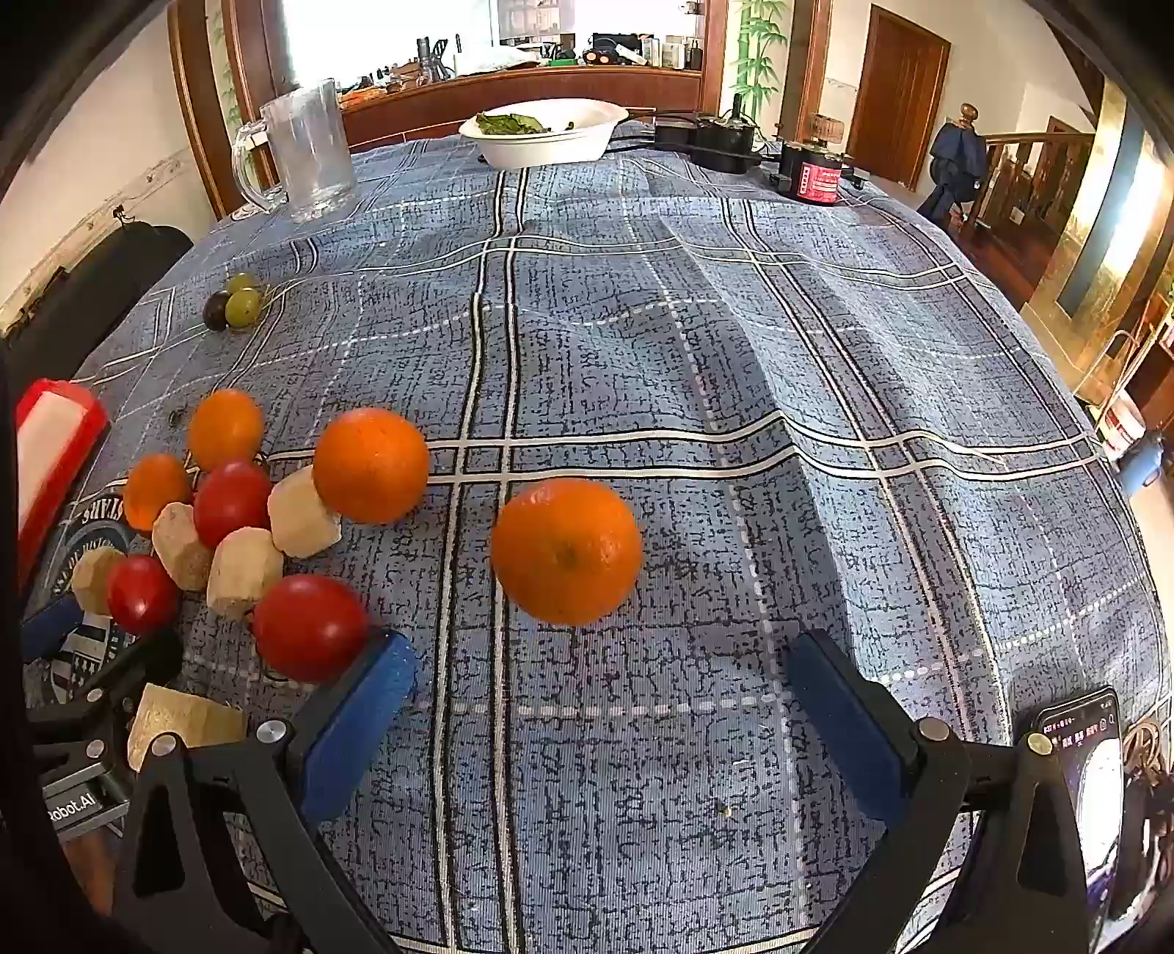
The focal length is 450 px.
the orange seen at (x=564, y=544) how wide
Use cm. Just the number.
3.5

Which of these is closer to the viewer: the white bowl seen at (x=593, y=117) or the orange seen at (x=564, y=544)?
orange

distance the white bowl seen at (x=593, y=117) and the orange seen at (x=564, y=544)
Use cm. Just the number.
44.0

